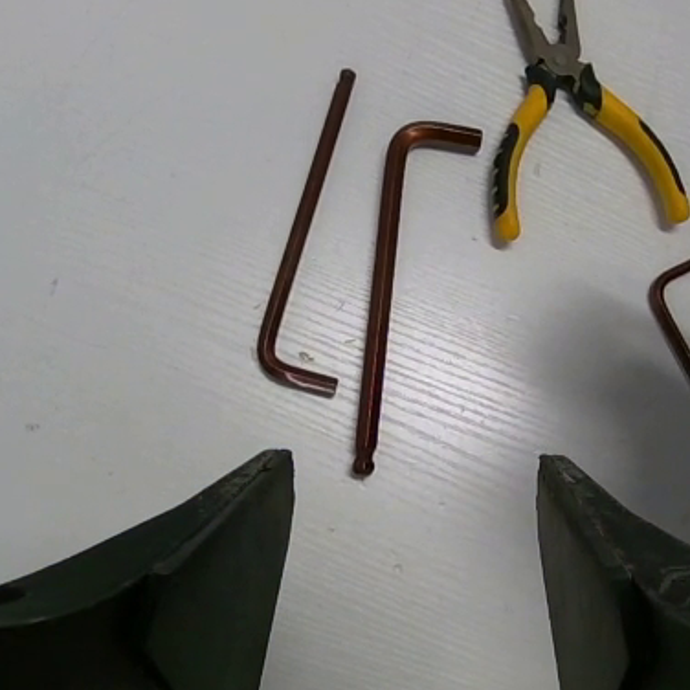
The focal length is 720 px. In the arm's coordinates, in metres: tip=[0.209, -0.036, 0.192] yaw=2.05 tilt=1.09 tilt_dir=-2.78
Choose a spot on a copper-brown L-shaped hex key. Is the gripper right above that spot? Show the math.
Copper-brown L-shaped hex key: pixel (437, 134)
Where the gripper would land: (338, 502)
Gap right in the picture ≈ 0.043 m
Gap up in the picture ≈ 0.180 m
Picture right, in the arm's axes = (cos(yaw), sin(yaw)) = (cos(2.05), sin(2.05)) = (-0.461, 0.887)
Picture up, in the arm's axes = (-sin(yaw), cos(yaw)) = (-0.887, -0.461)
Move = gap right * picture right + gap up * picture up = 0.043 * (-0.461, 0.887) + 0.180 * (-0.887, -0.461) = (-0.179, -0.045) m
New position = tip + move = (0.209, -0.036) + (-0.179, -0.045) = (0.030, -0.081) m
Length of the move = sqrt((-0.179)^2 + (-0.045)^2) = 0.185 m
Lined up (within 0.02 m)? 0.185 >= 0.02, so no
